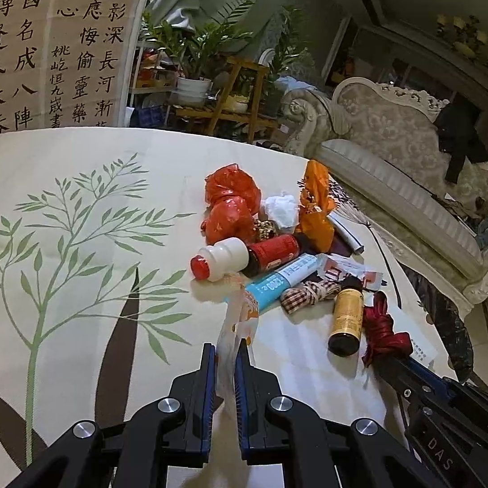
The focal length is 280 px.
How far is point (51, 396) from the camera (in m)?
0.116
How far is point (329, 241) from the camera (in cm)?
25.2
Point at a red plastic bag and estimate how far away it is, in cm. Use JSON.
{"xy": [231, 192], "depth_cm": 23.5}
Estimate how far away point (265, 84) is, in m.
1.036
